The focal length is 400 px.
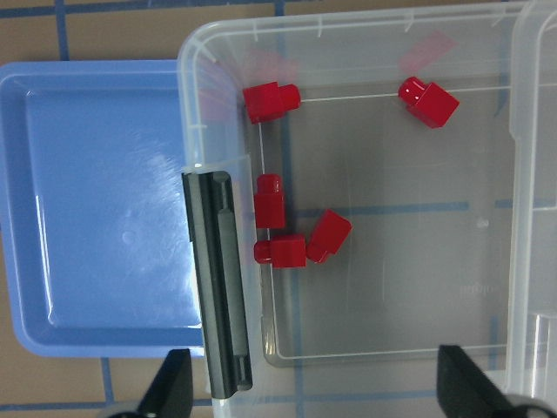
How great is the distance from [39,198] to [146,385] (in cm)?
25.8

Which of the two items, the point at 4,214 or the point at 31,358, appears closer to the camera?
the point at 4,214

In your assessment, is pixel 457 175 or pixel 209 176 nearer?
pixel 209 176

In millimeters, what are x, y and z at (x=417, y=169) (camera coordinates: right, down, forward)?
(153, -46, 453)

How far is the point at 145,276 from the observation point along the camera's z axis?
0.476m

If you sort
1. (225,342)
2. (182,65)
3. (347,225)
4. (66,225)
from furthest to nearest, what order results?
1. (66,225)
2. (347,225)
3. (225,342)
4. (182,65)

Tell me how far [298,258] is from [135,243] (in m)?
0.192

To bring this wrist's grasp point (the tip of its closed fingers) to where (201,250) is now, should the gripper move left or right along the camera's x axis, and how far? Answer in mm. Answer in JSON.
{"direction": "left", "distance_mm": 69}

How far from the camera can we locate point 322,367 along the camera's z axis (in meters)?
0.489

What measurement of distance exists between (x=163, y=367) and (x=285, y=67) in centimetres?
29.8

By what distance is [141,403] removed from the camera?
0.112 metres

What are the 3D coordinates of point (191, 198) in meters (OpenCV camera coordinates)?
(-0.063, -0.009, 0.285)

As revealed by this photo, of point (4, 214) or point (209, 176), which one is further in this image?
point (4, 214)

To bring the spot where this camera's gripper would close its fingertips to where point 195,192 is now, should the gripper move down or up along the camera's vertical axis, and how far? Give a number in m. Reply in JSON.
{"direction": "up", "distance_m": 0.071}

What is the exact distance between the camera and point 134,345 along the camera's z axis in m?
0.464

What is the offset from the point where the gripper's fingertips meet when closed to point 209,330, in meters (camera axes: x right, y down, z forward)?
(-0.065, 0.031, 0.139)

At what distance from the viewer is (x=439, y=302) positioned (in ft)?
1.559

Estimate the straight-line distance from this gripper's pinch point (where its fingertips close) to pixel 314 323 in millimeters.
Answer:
330

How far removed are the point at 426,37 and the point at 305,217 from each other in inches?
8.84

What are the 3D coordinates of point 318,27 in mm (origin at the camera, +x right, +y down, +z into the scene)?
(25, -125, 275)

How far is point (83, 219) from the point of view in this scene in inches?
18.39

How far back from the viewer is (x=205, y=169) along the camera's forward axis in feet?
0.950

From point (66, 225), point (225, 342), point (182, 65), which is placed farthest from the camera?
point (66, 225)

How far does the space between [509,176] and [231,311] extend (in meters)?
0.349

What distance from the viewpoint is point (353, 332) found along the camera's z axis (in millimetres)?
482

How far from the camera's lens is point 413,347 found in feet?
1.589

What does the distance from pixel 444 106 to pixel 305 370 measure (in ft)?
1.110
